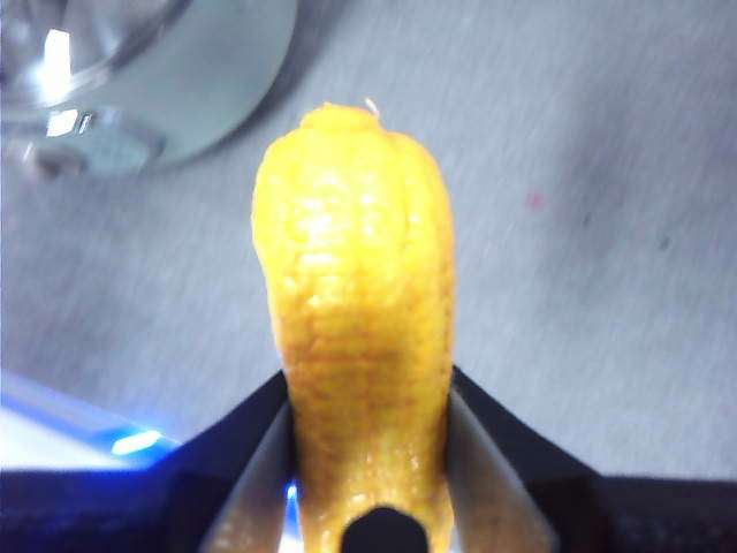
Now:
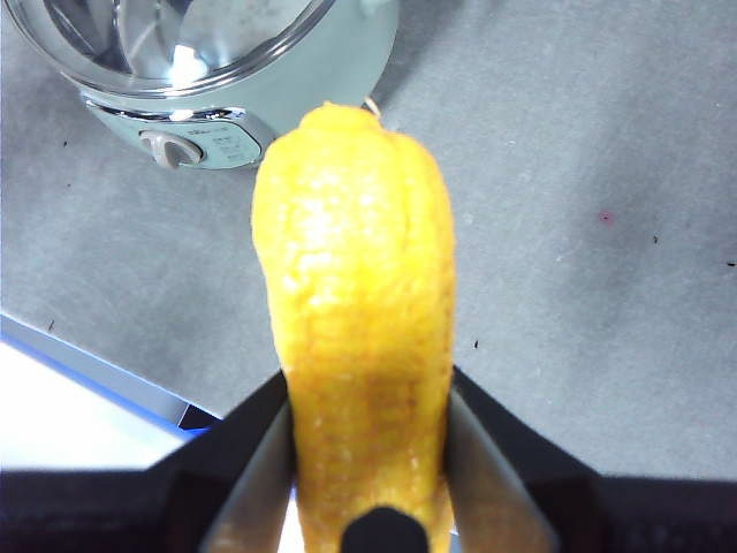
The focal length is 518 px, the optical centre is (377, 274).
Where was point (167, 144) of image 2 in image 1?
[39, 151]
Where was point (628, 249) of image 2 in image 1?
[556, 231]
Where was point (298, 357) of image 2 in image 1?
moved
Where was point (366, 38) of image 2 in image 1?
[257, 18]
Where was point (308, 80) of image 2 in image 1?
[191, 70]
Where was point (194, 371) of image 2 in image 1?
[113, 386]
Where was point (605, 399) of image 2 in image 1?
[537, 386]
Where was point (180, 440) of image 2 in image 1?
[105, 458]
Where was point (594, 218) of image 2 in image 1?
[521, 200]
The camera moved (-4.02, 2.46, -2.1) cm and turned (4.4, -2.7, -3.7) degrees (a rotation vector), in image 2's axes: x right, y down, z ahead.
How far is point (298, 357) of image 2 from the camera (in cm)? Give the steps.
Match in image 1: it moved, so can't triangulate
Estimated depth ≈ 9.9 cm
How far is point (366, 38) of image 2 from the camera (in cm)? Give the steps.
Match in image 1: (257, 18)
Lens distortion: small
Corrected for the turn = (257, 18) rotated by (-4.4, 2.7, 3.7) degrees = (301, 62)
Shift in x = 301 - 366 = -65 px
Pixels from centre = 301 - 377 = -76 px
Depth = (focal length × move right - pixels from centre × move ahead) / shift = (518 × (-4.02) - (-76) × (-2.1)) / (-65) = (-2082.36 - 159.6) / (-65) = -2241.96 / (-65) = 34.5 cm
